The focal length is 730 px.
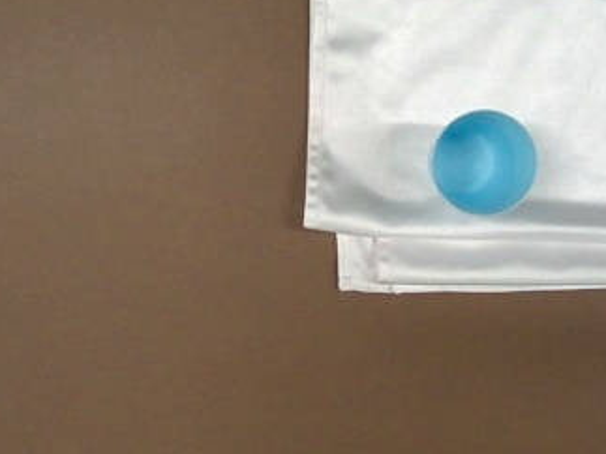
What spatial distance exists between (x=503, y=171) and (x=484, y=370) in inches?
7.50

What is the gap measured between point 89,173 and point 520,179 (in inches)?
13.64

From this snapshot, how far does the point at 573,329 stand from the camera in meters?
0.612

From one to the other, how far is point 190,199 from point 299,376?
0.176 m

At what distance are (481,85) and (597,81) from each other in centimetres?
9.4

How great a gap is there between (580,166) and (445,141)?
138 millimetres

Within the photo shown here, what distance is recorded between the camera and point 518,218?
0.596m

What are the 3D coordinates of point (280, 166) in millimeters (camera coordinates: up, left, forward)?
(50, 19, 605)

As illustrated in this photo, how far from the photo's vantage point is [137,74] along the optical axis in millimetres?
601

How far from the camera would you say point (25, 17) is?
0.598 metres

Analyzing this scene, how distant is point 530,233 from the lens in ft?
1.957

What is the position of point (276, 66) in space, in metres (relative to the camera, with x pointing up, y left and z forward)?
(0.131, 0.021, 0.597)

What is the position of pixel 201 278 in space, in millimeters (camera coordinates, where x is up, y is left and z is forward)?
(-44, 86, 615)

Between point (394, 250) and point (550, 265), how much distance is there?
0.129m

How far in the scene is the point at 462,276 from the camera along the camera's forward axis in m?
0.601

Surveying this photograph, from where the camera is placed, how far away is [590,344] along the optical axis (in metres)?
0.613

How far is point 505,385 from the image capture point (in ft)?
2.028

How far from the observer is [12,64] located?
1.975ft
